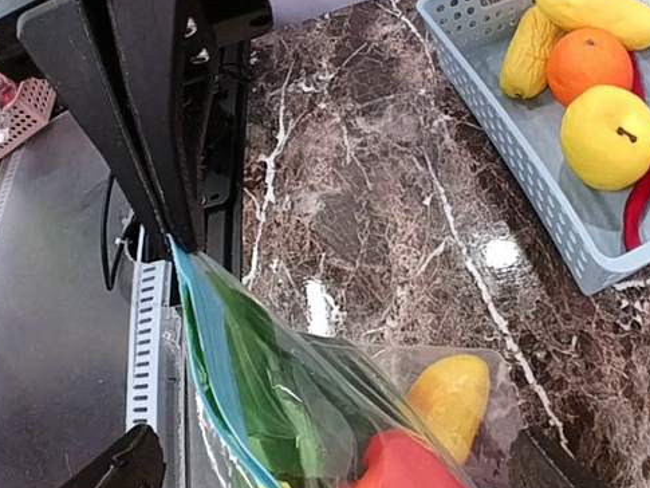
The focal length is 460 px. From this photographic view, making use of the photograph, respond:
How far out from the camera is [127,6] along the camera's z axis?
9.5 cm

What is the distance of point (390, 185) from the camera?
0.393 m

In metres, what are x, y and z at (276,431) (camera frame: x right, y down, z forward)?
(-0.014, 0.056, 0.129)

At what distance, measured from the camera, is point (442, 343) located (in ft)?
1.056

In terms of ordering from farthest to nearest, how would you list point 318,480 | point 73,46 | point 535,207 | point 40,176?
point 40,176 → point 535,207 → point 318,480 → point 73,46

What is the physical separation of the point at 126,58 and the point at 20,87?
2.292 ft

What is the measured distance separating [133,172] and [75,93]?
0.026m

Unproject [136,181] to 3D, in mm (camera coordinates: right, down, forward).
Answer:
(-49, -16, 112)

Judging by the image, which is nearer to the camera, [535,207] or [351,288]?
[535,207]

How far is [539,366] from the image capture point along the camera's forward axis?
0.949 feet

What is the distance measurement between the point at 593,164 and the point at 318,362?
0.803ft

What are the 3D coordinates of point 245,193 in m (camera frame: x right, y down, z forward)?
(-0.078, -0.049, 0.446)

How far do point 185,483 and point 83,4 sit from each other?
36.1cm

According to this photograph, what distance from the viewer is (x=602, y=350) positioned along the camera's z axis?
27.6 centimetres

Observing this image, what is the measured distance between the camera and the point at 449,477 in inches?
5.71

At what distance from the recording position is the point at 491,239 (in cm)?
34.1

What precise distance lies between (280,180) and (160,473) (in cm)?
36.1

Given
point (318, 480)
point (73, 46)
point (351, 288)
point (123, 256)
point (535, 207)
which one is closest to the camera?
point (73, 46)

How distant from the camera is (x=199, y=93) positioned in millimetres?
144

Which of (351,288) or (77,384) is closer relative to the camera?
(351,288)

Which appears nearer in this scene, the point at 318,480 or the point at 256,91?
the point at 318,480

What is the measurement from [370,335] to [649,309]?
213 mm

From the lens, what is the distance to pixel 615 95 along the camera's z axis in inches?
10.57
